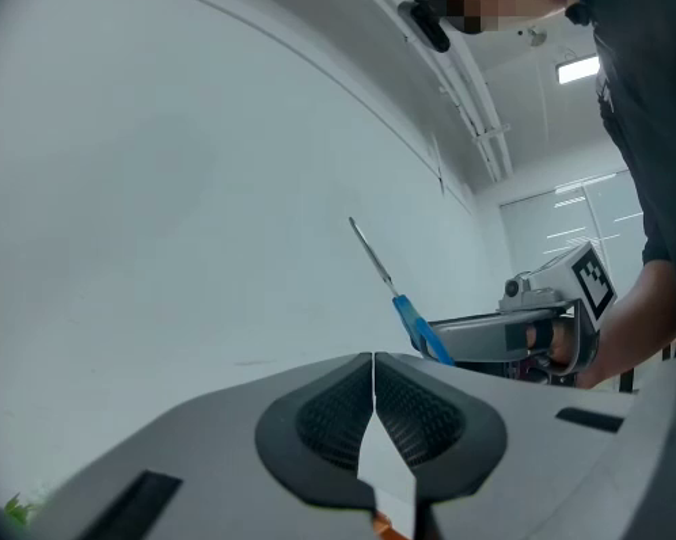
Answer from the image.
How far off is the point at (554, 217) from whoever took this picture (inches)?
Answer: about 60.0in
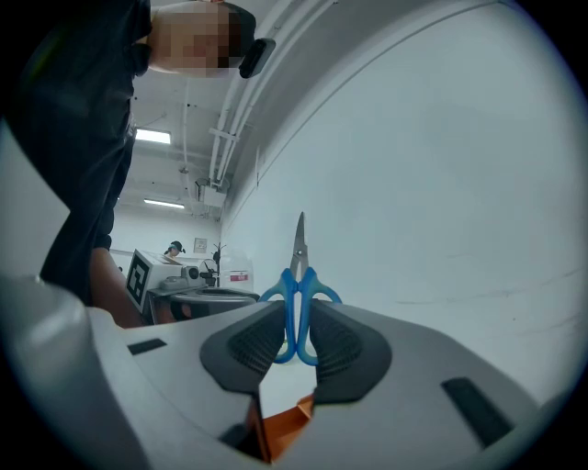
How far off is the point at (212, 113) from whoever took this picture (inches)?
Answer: about 66.9in
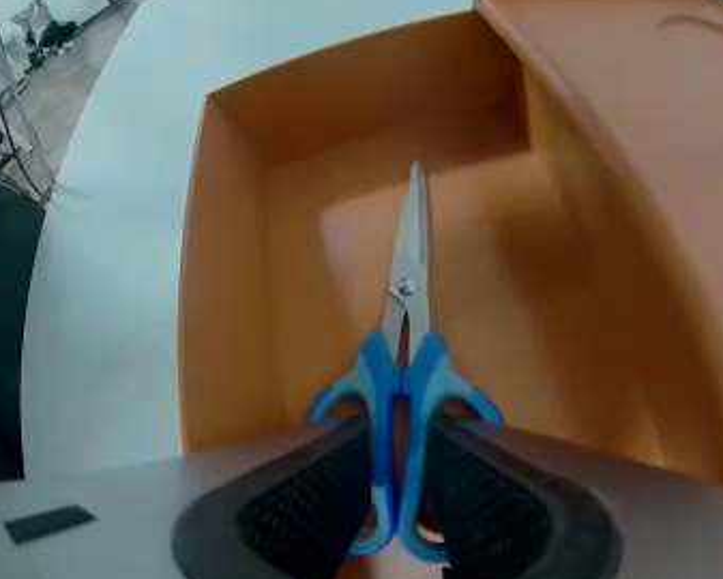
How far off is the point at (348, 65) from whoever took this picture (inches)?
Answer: about 4.4in
